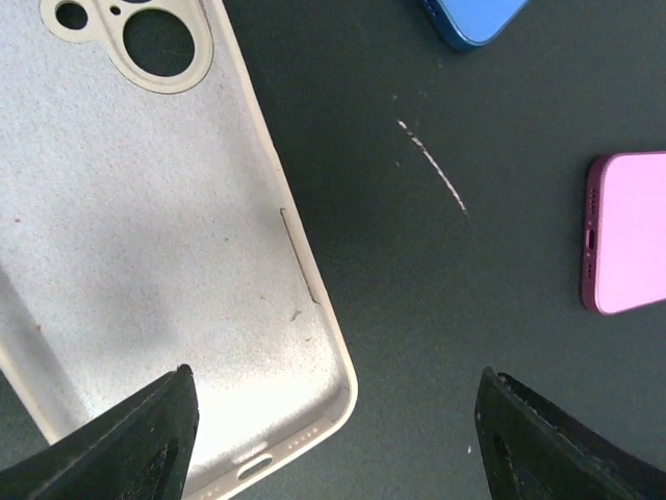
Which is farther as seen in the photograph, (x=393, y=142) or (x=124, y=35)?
(x=393, y=142)

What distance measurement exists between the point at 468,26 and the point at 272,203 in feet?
0.284

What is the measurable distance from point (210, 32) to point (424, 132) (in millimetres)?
73

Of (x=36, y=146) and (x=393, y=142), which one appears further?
(x=393, y=142)

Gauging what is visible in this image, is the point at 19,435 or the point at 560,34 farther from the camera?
the point at 560,34

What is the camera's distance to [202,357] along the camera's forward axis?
4.66 inches

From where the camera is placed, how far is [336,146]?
0.414ft

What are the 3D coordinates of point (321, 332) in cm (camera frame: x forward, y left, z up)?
(13.3, 0.4, -2.6)

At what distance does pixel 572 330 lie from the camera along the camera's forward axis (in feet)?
0.604

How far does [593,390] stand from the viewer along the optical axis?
0.645 ft

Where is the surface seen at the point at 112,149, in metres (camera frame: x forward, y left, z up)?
(0.099, 0.054, 0.025)

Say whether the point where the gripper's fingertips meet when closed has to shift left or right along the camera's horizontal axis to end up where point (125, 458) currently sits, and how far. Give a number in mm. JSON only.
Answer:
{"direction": "left", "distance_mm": 34}

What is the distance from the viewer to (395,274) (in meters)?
0.141

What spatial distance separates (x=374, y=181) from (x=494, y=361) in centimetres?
9.2

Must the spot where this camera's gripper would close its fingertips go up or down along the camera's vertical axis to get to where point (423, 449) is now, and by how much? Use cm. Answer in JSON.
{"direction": "down", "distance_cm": 4.3}

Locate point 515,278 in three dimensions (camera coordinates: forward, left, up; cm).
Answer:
(16.5, -7.3, -1.0)

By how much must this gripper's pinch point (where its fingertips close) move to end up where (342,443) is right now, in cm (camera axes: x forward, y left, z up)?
(4.6, -0.2, -3.3)

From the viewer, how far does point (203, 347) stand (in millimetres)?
118

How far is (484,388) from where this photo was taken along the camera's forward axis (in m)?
0.091

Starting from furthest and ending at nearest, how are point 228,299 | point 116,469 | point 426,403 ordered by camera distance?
point 426,403 → point 228,299 → point 116,469

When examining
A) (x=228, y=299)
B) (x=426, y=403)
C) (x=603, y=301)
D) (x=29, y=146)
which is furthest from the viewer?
(x=603, y=301)

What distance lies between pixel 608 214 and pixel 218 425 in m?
0.173

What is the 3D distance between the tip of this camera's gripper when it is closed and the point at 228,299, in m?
0.044

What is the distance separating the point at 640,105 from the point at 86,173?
220 mm

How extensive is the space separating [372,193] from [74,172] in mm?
83

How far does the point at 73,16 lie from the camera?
9.4cm

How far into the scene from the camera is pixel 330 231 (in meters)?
0.129
